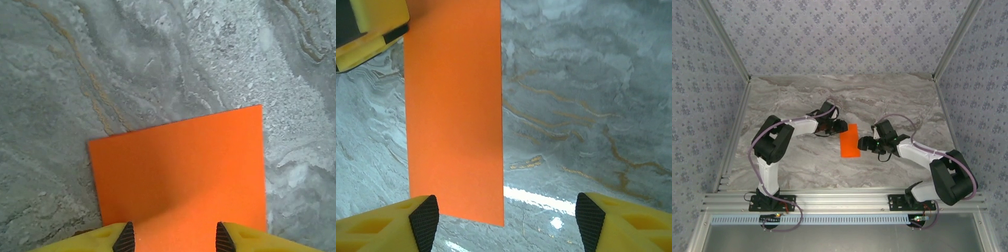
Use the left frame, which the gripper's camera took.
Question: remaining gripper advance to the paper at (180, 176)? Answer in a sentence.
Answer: To be level with the paper at (180, 176), the gripper must still advance 21 millimeters.

